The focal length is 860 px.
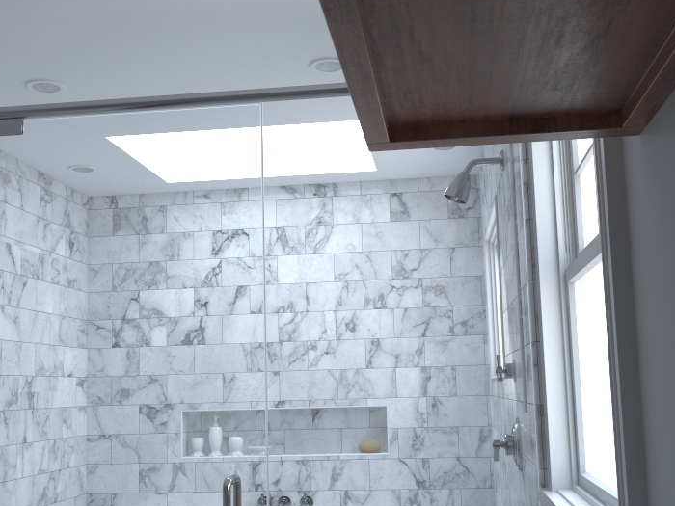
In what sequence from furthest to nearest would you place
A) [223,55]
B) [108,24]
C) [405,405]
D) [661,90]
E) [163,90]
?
1. [405,405]
2. [163,90]
3. [223,55]
4. [108,24]
5. [661,90]

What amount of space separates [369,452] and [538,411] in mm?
4240

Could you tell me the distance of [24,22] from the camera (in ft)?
8.81

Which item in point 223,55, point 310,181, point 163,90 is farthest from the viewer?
point 310,181

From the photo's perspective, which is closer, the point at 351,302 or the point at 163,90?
the point at 163,90

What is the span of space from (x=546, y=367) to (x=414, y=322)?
4840 mm

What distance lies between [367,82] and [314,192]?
6.66 metres

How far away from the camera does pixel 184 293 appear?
6972 mm

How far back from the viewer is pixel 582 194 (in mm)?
3920

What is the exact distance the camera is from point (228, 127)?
6899 millimetres

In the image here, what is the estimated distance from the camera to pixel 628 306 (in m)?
1.20

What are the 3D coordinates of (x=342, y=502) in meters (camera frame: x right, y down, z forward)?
(0.04, 1.78, 6.04)

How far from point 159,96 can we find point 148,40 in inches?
18.4

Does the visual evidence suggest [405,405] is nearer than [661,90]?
No

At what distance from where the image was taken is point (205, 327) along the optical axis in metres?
6.79

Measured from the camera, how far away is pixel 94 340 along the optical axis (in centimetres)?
679

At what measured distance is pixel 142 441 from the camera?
6.28 meters

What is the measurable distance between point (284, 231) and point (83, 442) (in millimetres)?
2366

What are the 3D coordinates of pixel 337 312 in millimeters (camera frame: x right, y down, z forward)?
(4, 484, 6897)

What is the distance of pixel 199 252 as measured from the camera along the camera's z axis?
7196mm

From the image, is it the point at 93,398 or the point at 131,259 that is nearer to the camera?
the point at 93,398

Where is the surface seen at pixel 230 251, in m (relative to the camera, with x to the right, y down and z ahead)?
(-0.90, -0.02, 7.19)

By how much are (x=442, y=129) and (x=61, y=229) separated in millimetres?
6438
